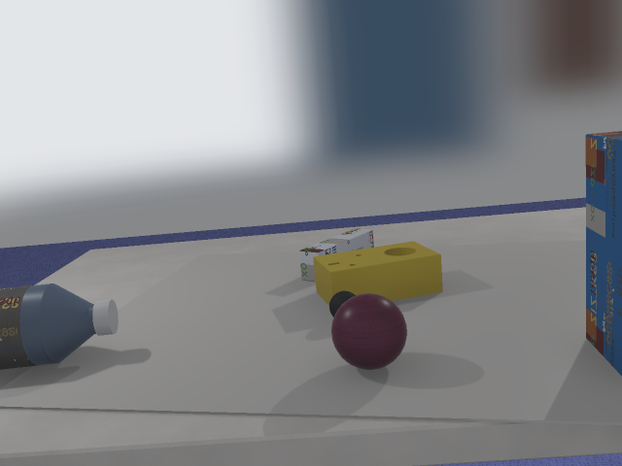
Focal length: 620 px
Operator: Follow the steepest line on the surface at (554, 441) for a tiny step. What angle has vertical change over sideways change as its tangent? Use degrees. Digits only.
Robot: 90
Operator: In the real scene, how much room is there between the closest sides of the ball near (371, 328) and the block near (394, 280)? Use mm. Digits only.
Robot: 106
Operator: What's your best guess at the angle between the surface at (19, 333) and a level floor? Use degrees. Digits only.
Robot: 81
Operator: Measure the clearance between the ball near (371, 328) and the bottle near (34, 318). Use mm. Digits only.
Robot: 195
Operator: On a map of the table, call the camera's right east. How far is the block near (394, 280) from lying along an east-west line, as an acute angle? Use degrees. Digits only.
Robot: 14
